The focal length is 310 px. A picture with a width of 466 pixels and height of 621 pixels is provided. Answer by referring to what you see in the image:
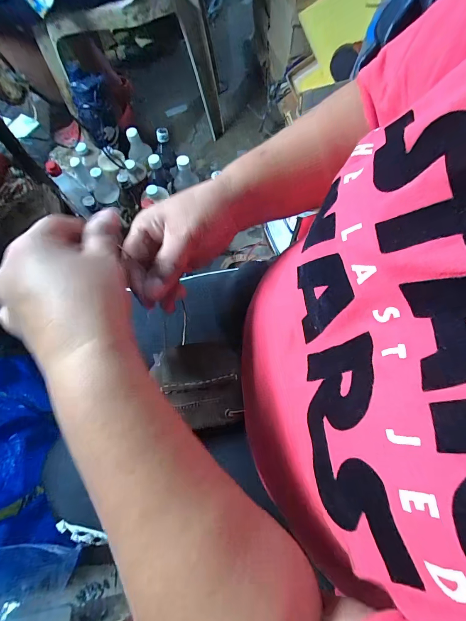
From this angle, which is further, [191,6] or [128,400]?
[191,6]

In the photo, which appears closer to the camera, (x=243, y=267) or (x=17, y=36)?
(x=243, y=267)

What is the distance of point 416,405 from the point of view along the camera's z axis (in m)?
0.13

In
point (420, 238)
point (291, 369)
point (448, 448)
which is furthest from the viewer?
point (291, 369)

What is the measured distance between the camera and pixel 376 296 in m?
0.17

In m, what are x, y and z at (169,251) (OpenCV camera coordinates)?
(-0.050, -0.047, 0.243)

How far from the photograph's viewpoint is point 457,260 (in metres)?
0.13

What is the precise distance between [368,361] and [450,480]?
2.41 inches

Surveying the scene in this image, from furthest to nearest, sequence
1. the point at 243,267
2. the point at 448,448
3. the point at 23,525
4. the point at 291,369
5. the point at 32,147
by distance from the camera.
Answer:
the point at 32,147, the point at 23,525, the point at 243,267, the point at 291,369, the point at 448,448

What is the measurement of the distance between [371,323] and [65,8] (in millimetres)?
913

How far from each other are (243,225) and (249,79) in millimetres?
1084

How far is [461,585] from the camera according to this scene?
0.10 meters

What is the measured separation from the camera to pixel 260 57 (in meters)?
1.03

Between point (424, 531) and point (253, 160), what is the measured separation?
0.27 meters

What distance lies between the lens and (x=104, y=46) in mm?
1165

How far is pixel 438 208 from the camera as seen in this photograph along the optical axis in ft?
0.48

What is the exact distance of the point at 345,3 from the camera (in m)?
0.78

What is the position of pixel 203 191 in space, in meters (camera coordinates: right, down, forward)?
(-0.025, -0.100, 0.257)

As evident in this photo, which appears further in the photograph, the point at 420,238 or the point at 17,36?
the point at 17,36

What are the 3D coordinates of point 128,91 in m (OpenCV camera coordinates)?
(-0.352, -0.743, 1.039)

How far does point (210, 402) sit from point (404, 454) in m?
0.19

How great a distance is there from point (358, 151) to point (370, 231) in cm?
7.0

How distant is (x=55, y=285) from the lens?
0.558ft
